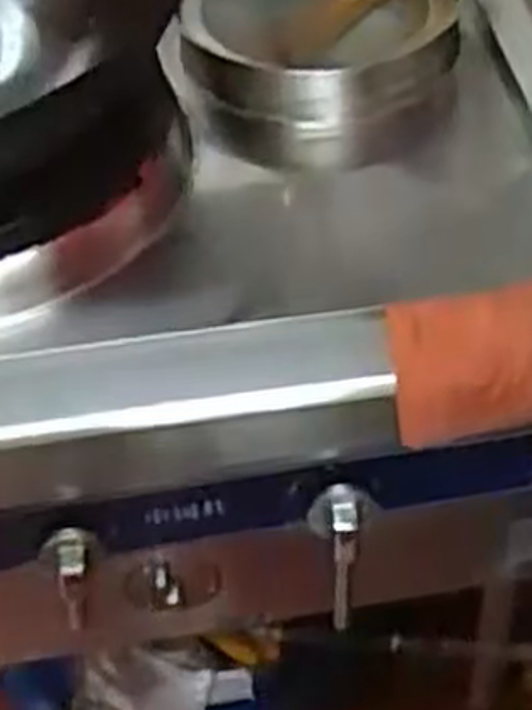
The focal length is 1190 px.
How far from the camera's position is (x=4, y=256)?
3.446ft

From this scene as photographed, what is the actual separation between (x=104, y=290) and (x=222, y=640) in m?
0.437

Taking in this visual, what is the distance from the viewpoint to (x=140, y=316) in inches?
42.18

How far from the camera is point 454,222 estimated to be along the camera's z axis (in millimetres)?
1449

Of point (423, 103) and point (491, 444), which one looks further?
point (423, 103)

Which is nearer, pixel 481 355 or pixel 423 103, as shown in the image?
pixel 481 355

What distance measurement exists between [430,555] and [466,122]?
19.78 inches

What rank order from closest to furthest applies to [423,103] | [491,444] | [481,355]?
1. [481,355]
2. [491,444]
3. [423,103]

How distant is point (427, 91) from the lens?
4.277 ft

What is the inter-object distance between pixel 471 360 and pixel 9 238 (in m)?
0.414

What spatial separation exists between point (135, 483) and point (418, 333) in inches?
10.17

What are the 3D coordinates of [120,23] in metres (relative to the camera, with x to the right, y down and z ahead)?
(-0.142, -0.326, 1.183)

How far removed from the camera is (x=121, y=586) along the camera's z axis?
111.1 cm

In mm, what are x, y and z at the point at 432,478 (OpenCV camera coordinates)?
(150, 111, 1069)

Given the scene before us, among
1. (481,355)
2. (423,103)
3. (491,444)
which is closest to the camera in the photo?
(481,355)

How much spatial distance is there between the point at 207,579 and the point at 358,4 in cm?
66.6

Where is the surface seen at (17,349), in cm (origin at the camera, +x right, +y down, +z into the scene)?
(-20.9, -0.5, 103.2)

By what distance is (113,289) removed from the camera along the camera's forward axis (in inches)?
42.92

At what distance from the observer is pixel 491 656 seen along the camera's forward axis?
4.504ft

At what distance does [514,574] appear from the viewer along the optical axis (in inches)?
47.86

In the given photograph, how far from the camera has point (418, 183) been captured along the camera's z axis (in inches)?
55.47

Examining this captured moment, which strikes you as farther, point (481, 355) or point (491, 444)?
point (491, 444)

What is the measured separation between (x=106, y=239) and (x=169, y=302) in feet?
0.261
